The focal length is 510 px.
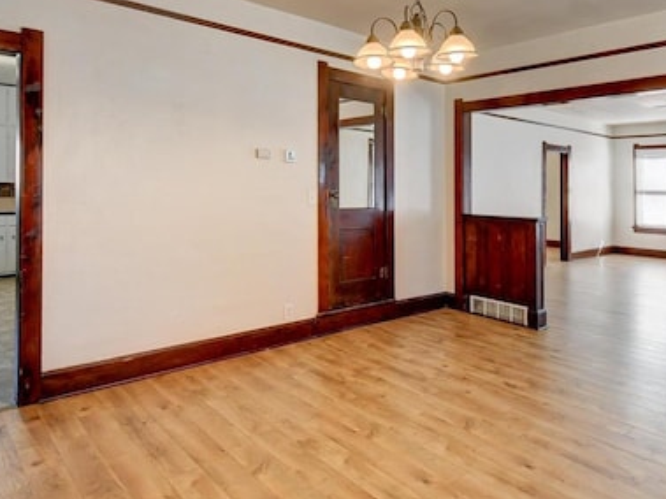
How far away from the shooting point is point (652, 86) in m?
3.89

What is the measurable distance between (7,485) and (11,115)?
7.02 meters

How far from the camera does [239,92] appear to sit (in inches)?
159

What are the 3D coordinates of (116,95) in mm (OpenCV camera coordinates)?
(-1440, -1052, 3512)

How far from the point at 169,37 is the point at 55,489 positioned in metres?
2.85

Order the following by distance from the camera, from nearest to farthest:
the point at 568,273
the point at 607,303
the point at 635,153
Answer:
the point at 607,303
the point at 568,273
the point at 635,153

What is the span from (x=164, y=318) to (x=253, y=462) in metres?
1.58

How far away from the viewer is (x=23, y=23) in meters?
3.17

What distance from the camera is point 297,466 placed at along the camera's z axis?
258cm

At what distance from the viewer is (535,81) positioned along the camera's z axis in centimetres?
472

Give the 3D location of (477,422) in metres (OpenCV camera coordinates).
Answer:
(0.83, 0.97, 2.93)

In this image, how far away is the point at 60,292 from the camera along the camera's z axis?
3.44 metres

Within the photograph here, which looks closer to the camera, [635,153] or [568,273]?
[568,273]

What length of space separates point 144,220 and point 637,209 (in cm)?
961

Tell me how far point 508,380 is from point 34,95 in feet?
11.7

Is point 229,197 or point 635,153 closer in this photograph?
point 229,197

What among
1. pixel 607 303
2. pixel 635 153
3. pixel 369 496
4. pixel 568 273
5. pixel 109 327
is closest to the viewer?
pixel 369 496

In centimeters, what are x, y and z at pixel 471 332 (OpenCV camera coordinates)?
(131, 76, 473)

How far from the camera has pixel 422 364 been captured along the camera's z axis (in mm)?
3908

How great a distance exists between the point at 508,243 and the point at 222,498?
12.2 feet

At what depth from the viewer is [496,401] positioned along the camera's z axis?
3.20 metres

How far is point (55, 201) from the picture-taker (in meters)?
3.37

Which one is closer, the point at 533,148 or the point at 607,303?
the point at 607,303
